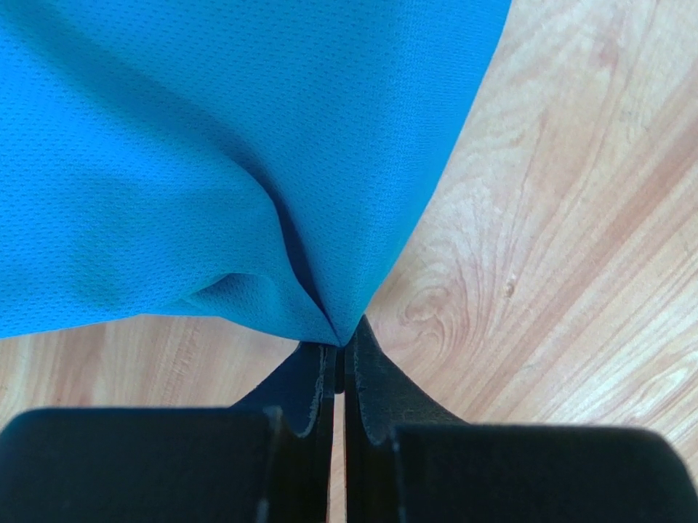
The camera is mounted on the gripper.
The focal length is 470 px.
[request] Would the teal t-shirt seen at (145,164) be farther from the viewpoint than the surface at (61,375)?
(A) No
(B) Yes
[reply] A
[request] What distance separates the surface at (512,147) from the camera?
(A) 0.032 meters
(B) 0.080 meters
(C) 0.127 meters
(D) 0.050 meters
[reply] C
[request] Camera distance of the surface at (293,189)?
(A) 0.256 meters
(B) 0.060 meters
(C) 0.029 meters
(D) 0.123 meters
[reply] D
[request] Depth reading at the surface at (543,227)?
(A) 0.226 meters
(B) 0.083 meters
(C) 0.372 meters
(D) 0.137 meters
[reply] D
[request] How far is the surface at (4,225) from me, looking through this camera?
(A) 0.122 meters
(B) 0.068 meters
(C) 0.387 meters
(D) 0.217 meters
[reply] A
